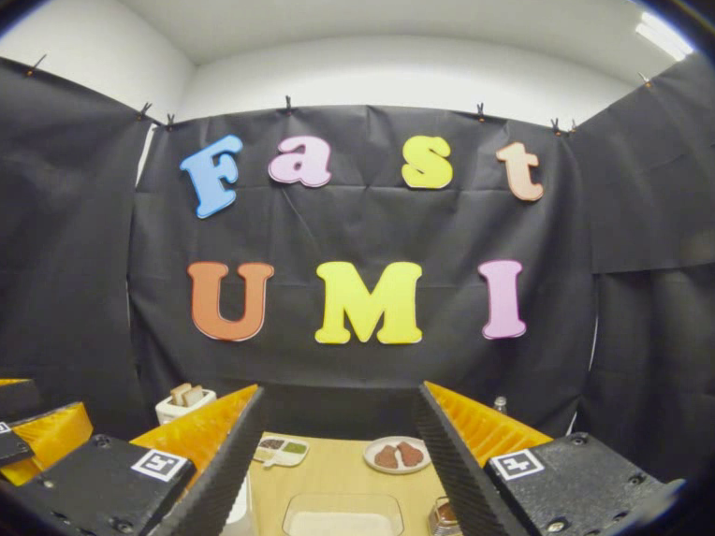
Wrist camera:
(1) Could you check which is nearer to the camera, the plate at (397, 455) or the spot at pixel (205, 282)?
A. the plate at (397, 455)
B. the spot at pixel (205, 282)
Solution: A
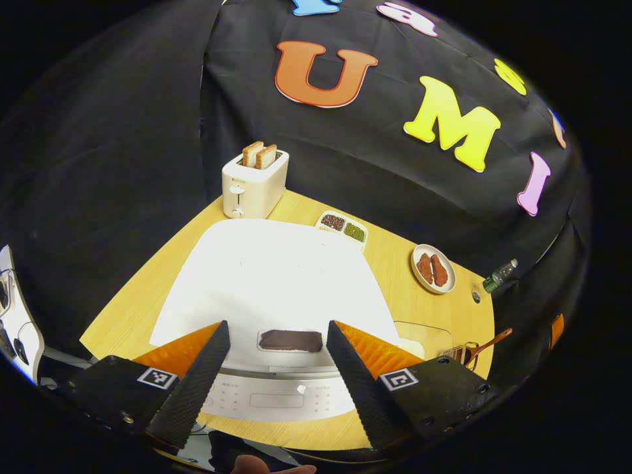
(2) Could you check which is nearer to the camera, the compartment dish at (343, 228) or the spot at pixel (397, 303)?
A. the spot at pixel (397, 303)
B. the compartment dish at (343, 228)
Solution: A
